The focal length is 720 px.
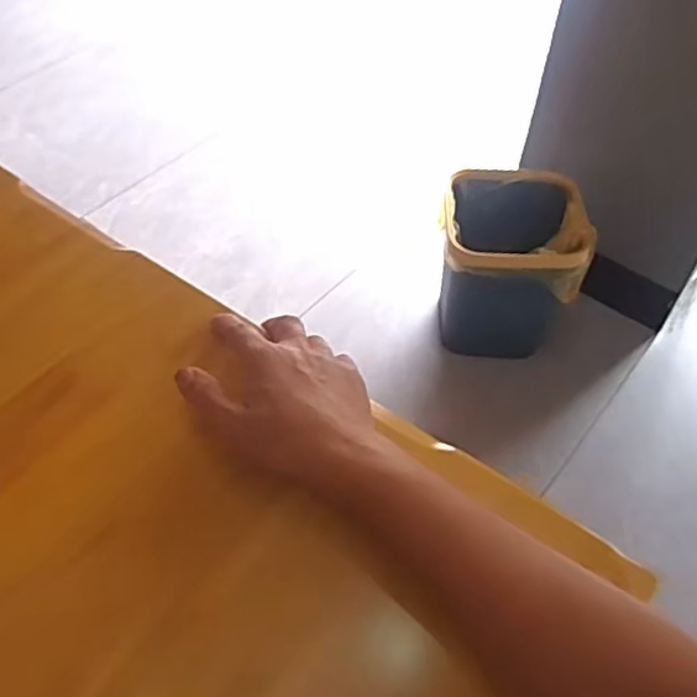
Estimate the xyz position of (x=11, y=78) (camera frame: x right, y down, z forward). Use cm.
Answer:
(-91.8, -73.6, 195.4)

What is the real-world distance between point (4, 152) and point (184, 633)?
69.43 inches

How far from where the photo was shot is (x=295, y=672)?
362 mm

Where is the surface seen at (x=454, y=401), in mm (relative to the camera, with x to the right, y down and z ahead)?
(213, 106, 1442)

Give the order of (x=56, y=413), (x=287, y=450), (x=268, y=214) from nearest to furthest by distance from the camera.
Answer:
(x=287, y=450), (x=56, y=413), (x=268, y=214)

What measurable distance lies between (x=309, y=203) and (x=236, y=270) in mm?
249

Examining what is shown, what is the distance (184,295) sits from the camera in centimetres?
52.1

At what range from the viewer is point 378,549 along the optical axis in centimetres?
38.0

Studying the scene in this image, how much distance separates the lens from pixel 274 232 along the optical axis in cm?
163.8

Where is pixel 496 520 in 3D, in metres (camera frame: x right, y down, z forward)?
(0.075, 0.088, 0.364)

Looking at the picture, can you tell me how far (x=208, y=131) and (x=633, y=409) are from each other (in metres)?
1.219

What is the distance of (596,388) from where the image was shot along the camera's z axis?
1.387 m

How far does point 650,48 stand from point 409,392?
73.4 centimetres

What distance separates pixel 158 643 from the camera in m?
0.372

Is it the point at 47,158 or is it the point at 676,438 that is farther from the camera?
the point at 47,158

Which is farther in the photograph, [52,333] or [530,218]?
[530,218]

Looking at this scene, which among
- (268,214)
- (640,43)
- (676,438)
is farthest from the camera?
(268,214)

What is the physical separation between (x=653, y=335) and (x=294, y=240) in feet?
2.601

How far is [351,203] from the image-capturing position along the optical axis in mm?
1681

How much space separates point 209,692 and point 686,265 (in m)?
1.221

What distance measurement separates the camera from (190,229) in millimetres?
1628

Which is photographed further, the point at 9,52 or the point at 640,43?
the point at 9,52

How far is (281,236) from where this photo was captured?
64.28 inches
